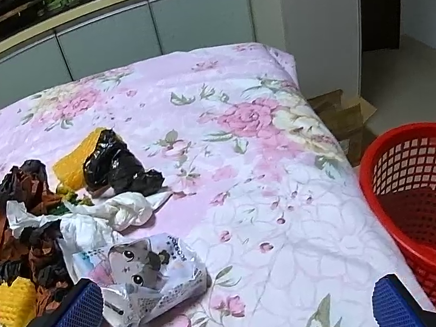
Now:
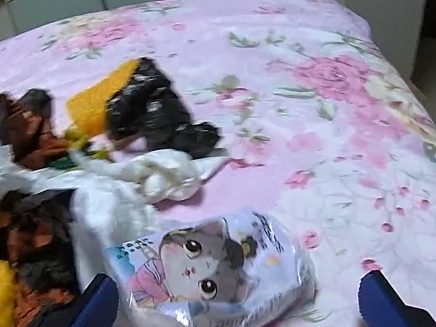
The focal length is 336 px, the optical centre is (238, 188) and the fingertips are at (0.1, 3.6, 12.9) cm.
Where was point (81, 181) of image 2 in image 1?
[71, 219]
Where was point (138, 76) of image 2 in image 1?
[102, 144]
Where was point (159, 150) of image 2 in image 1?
[122, 193]
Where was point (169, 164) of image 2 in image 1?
[128, 201]
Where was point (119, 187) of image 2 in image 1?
[96, 221]
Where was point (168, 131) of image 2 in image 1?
[127, 179]
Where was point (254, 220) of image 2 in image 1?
[168, 240]
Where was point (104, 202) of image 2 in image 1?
[86, 230]
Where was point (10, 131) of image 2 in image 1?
[22, 192]
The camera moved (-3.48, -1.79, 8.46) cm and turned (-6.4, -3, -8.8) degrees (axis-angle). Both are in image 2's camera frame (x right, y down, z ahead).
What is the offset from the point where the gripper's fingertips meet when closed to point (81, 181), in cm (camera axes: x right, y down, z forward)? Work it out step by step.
In image 1: (71, 219)
Lens distortion: significant, but it mostly cancels in the depth
Corrected for the turn = (71, 219) rotated by (6.4, 3, 8.8) degrees = (92, 157)
Shift in y = 157 − 181 = -24 px
Pixels from centre = 157 − 188 = -31 px
Depth = (focal length × move down − pixels from centre × move ahead) ÷ shift = (336 × (-1.79) − (-31) × 8.46) ÷ (-24) = (-601.44 − (-262.26)) ÷ (-24) = -339.18 ÷ (-24) = 14.1 cm
Right of the camera ≈ -7.1 cm
Down from the camera ≈ -0.3 cm
Offset = (right, down, depth) − fingertips = (-7.1, -0.3, 14.1) − (0.1, 3.6, 12.9) = (-7.2, -3.9, 1.2) cm
Between the fingers? no
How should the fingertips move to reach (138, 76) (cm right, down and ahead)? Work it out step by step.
In image 1: (102, 144)
Lens distortion: too large to triangulate
Estimated depth ≈ 19.5 cm
Right of the camera ≈ -6.2 cm
Down from the camera ≈ -7.0 cm
Offset = (right, down, depth) − fingertips = (-6.2, -7.0, 19.5) − (0.1, 3.6, 12.9) = (-6.3, -10.6, 6.6) cm
Between the fingers? no
